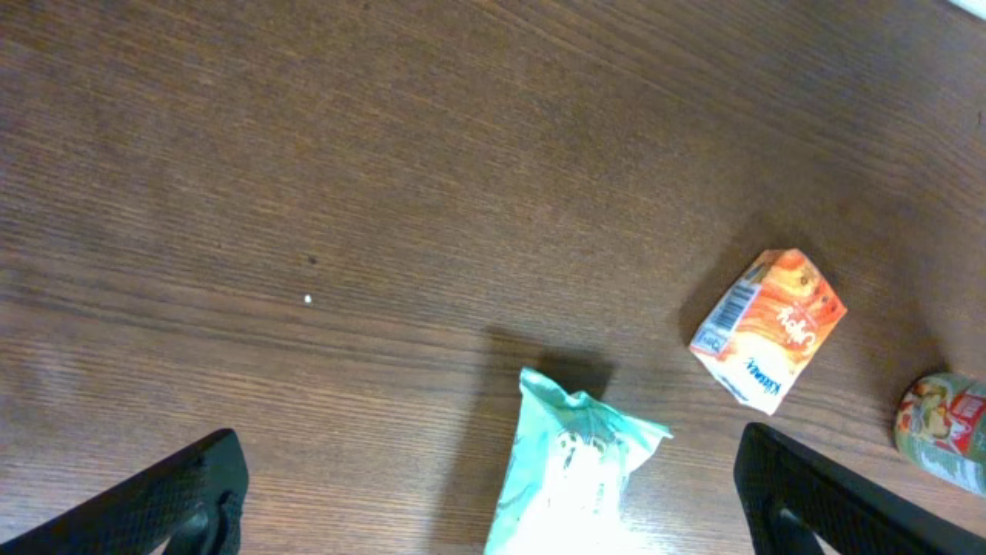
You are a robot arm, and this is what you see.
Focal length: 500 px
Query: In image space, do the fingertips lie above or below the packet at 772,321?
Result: below
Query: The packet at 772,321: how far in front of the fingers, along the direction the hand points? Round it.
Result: 15 centimeters
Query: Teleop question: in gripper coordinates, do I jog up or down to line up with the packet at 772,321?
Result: down
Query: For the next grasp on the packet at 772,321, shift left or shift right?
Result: right
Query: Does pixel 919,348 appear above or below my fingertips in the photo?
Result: above
